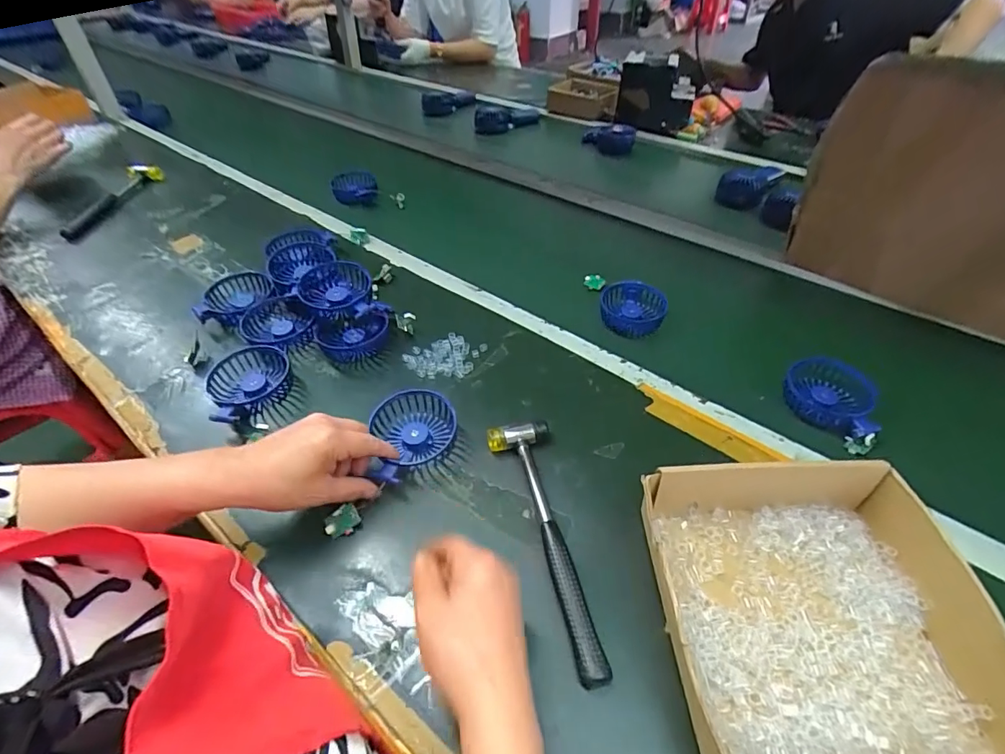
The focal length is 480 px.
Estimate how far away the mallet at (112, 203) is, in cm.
82.0
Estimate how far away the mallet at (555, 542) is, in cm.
42.0
